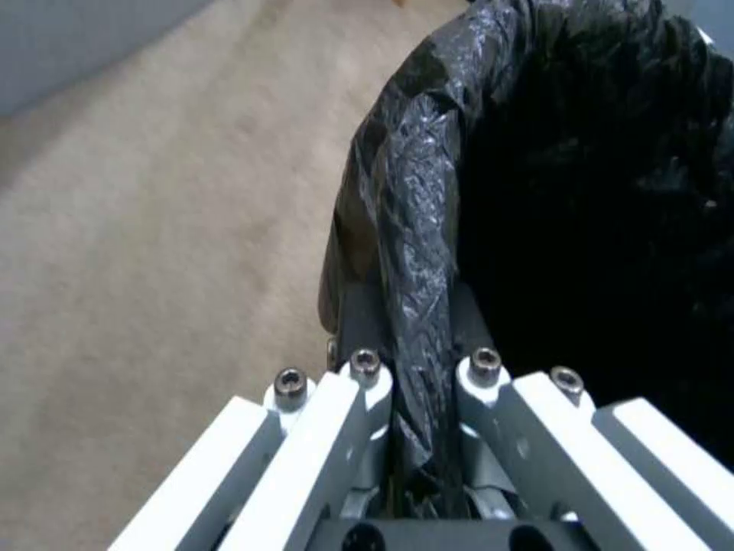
- Find the real distance, not the image one, between the surface at <158, 132> and the surface at <414, 75>.
Options: 39.1 cm | 56.6 cm
- 56.6 cm
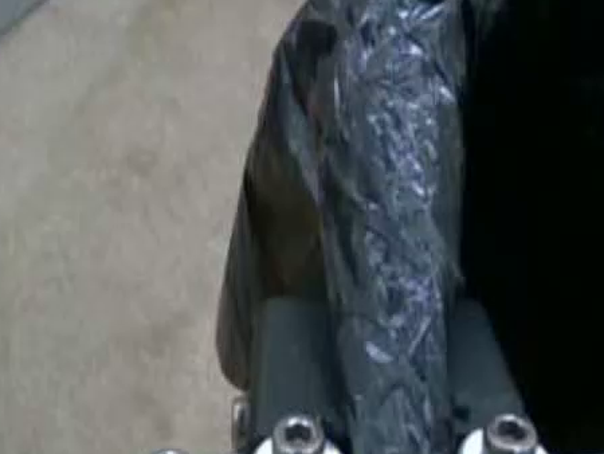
- Find the real distance, not the image one, between the surface at <145, 212> and the surface at <91, 130>.
Options: 10.3 cm | 3.2 cm | 5.8 cm
- 10.3 cm
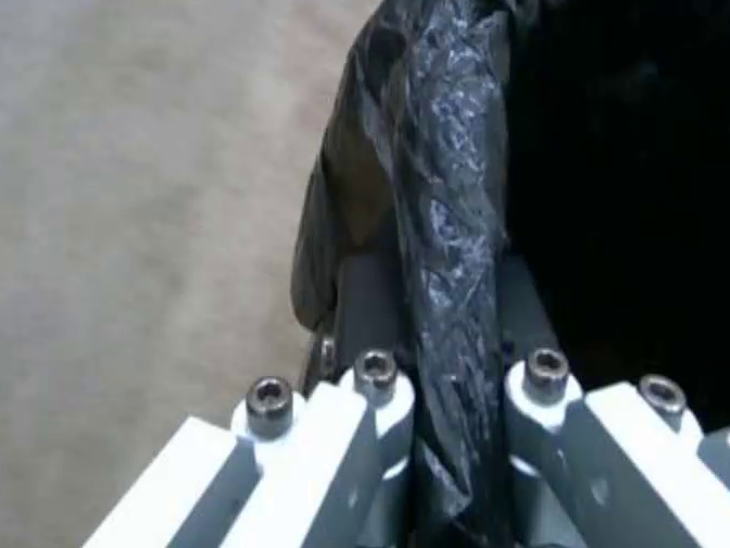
- Find the real distance, not the image one, between the surface at <118, 458> and the surface at <26, 248>.
Options: 32.4 cm | 9.5 cm | 17.5 cm
- 17.5 cm
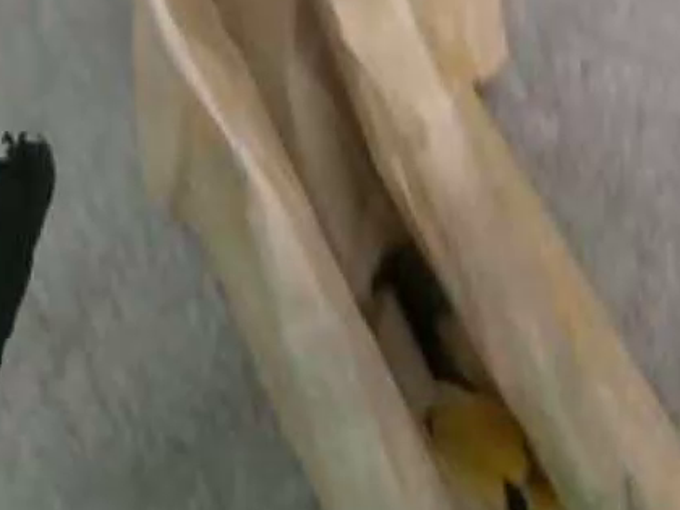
- Find the real distance, not the image one, between the surface at <622, 306> and the surface at <611, 196>.
- 1.9 cm
